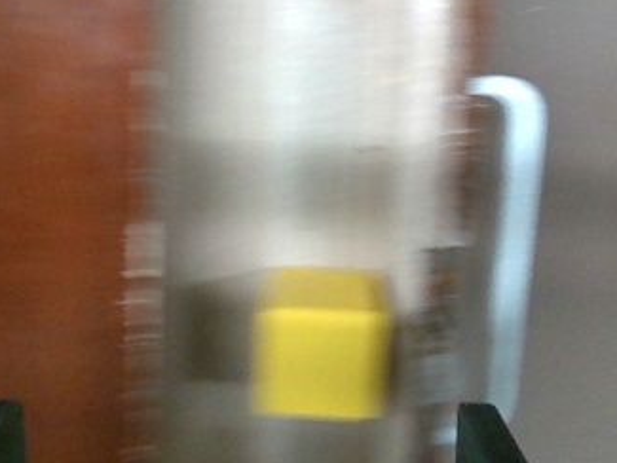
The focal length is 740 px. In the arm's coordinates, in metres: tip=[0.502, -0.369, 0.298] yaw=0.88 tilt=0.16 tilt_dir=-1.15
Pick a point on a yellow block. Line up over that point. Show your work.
Yellow block: at (323, 323)
Where the gripper would land: (295, 175)
Offset right in the picture: about 0.015 m
Offset up in the picture: about -0.048 m
Picture right, in the arm's axes = (cos(yaw), sin(yaw)) = (cos(0.88), sin(0.88)) = (0.637, 0.771)
Picture up, in the arm's axes = (-sin(yaw), cos(yaw)) = (-0.771, 0.637)
Move = offset right * picture right + offset up * picture up = 0.015 * (0.637, 0.771) + (-0.048) * (-0.771, 0.637) = (0.047, -0.019) m
New position = tip + move = (0.502, -0.369) + (0.047, -0.019) = (0.549, -0.388) m
Length of the move = sqrt(0.047^2 + (-0.019)^2) = 0.051 m
Lined up already (within 0.02 m)? 0.051 >= 0.02, so no
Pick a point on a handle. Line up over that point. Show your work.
Handle: at (504, 90)
Where the gripper would land: (295, 175)
Offset right in the picture: about 0.100 m
Offset up in the picture: about 0.040 m
Picture right, in the arm's axes = (cos(yaw), sin(yaw)) = (cos(0.88), sin(0.88)) = (0.637, 0.771)
Picture up, in the arm's axes = (-sin(yaw), cos(yaw)) = (-0.771, 0.637)
Move = offset right * picture right + offset up * picture up = 0.100 * (0.637, 0.771) + 0.040 * (-0.771, 0.637) = (0.033, 0.103) m
New position = tip + move = (0.502, -0.369) + (0.033, 0.103) = (0.535, -0.266) m
Length of the move = sqrt(0.033^2 + 0.103^2) = 0.108 m
Lined up already (within 0.02 m)? 0.108 >= 0.02, so no
